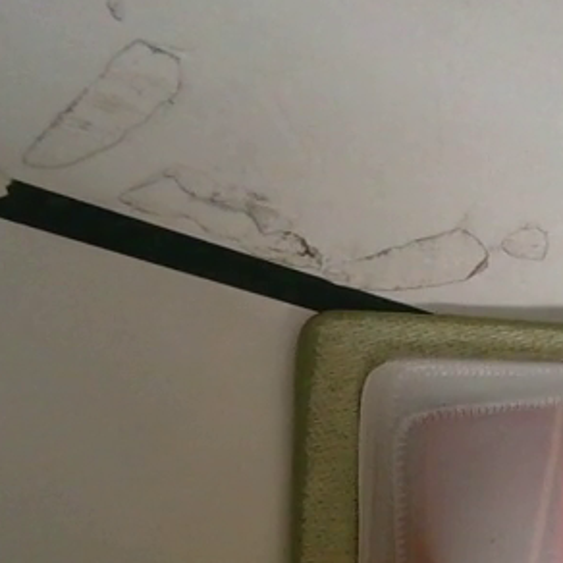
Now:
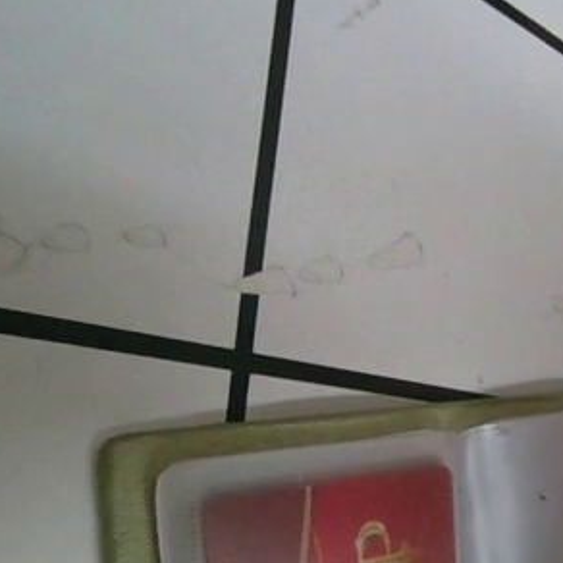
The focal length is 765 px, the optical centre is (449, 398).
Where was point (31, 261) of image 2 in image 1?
[490, 267]
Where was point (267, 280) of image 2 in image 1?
out of view
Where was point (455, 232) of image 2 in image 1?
out of view
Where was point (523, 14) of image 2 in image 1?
out of view
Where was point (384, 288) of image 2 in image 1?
out of view
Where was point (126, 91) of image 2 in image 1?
out of view
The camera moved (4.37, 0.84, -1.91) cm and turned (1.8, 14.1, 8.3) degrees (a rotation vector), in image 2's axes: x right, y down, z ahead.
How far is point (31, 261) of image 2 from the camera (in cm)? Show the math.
Same point in image 1: (490, 267)
Lens distortion: small
With the camera's turn undone = (490, 267) rotated by (-1.8, -14.1, -8.3) degrees = (283, 298)
Disparity in x = 283 - 31 = 252 px
Pixels from centre = 283 - 449 = -166 px
Depth = (focal length * move right - pixels from centre * move ahead) / disparity = (765 * 4.37 - (-166) * (-1.91)) / 252 = (3343.05 - 317.06) / 252 = 3025.99 / 252 = 12.0 cm
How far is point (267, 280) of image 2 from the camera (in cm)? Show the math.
Same point in image 1: out of view, so can't triangulate
Estimated depth ≈ 14.7 cm
